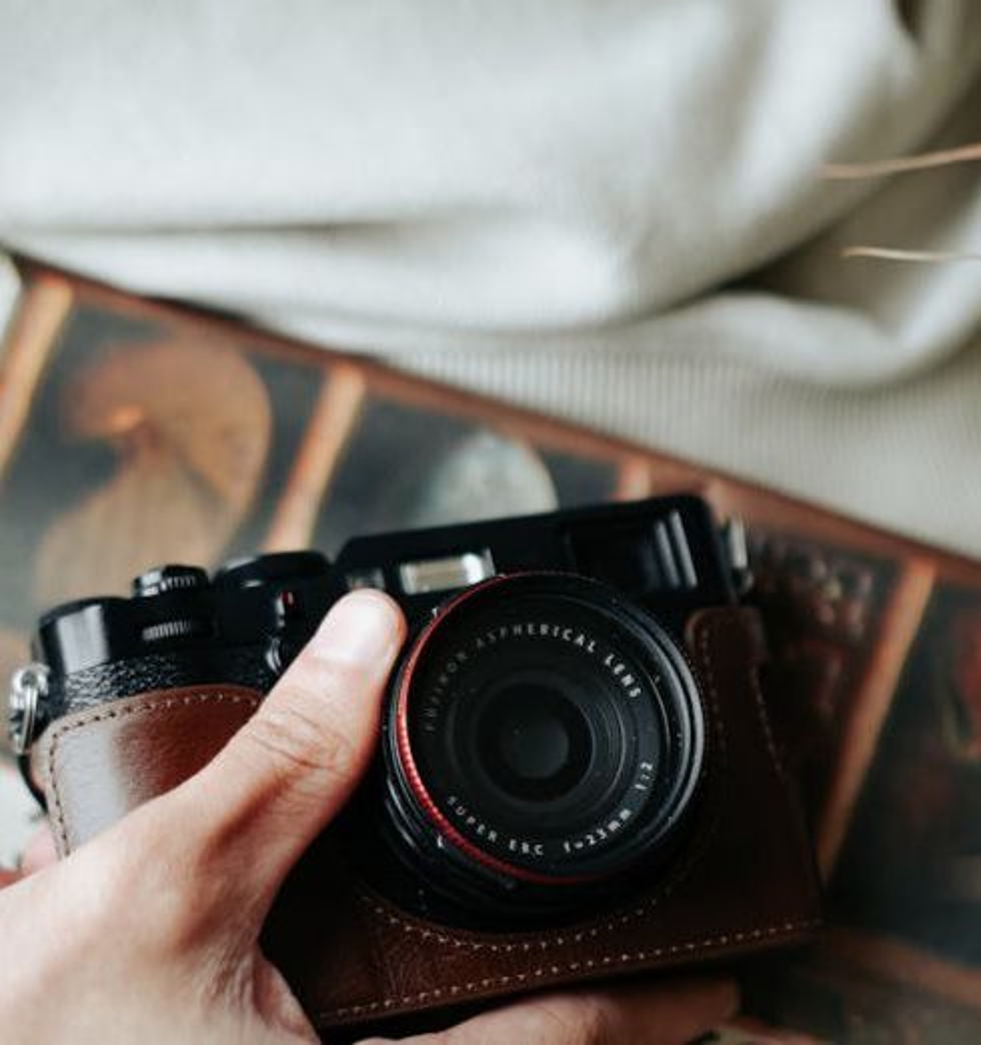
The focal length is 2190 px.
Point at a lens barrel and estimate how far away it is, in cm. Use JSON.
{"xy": [539, 745], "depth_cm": 35.3}
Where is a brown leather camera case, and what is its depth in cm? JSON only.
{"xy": [449, 963], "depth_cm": 35.4}
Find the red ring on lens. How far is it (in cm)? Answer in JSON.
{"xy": [411, 763], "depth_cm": 33.9}
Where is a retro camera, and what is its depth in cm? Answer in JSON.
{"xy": [475, 743], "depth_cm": 35.0}
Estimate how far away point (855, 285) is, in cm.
44.6
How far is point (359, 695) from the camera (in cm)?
34.3
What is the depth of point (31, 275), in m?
0.44
